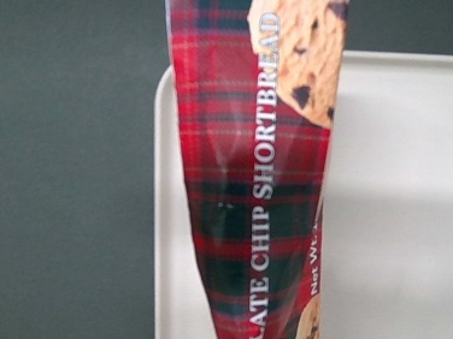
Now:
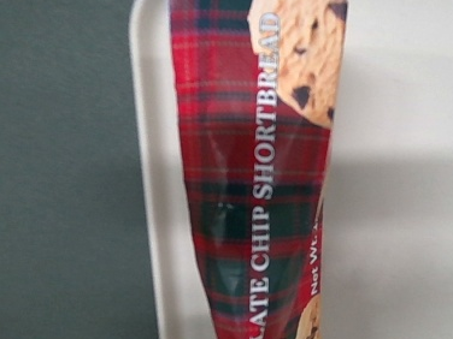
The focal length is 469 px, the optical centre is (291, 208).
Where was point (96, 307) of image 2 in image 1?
[110, 296]
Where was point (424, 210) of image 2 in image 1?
[362, 242]
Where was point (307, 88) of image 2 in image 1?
moved
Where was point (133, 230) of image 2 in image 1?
[143, 239]
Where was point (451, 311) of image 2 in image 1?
[380, 321]
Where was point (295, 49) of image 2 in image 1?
moved
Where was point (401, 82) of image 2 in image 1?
[349, 145]
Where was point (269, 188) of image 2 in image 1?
moved
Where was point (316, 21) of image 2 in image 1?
moved
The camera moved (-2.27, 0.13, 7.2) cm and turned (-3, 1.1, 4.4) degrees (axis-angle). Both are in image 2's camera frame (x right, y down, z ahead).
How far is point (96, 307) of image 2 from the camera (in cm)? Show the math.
Same point in image 1: (110, 296)
Lens distortion: small
With the camera's turn undone = (110, 296) rotated by (3, -1.1, -4.4) degrees = (108, 285)
Shift in y = 285 - 307 = -22 px
Pixels from centre = 285 - 208 = 77 px
Depth = (focal length * move down - pixels from centre * move ahead) / shift = (469 * 0.13 - 77 * 7.2) / (-22) = (60.97 - 554.4) / (-22) = -493.43 / (-22) = 22.4 cm
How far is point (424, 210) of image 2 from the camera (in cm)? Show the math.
Same point in image 1: (362, 242)
Lens distortion: small
With the camera's turn undone = (362, 242) rotated by (3, -1.1, -4.4) degrees = (354, 212)
Shift in x = 354 - 424 = -70 px
Pixels from centre = 354 - 291 = 63 px
Depth = (focal length * move right - pixels from centre * move ahead) / shift = (469 * (-2.27) - 63 * 7.2) / (-70) = (-1064.63 - 453.6) / (-70) = -1518.23 / (-70) = 21.7 cm
